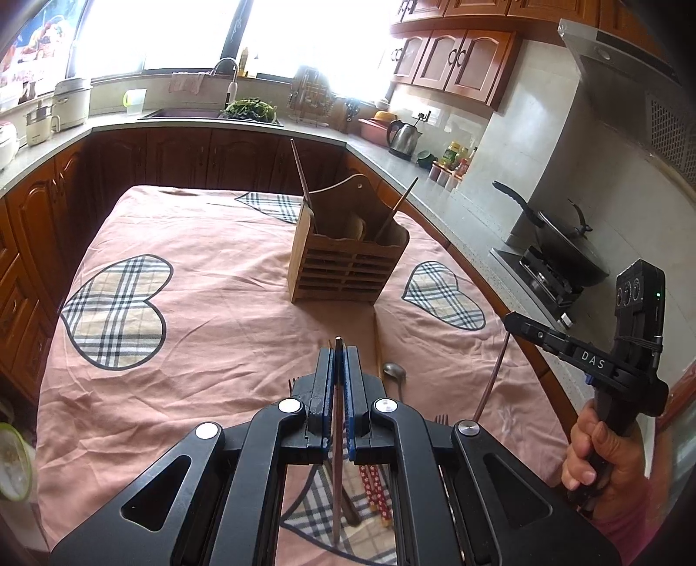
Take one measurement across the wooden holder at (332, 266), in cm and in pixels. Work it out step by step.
Real size ≈ 18.0 cm
Edge pixels: (347, 300), (349, 178)
Apparent size = √((349 − 347)² + (300 − 178)²) = 122 px
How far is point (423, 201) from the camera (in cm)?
82.3
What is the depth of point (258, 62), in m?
1.274
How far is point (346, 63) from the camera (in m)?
1.519
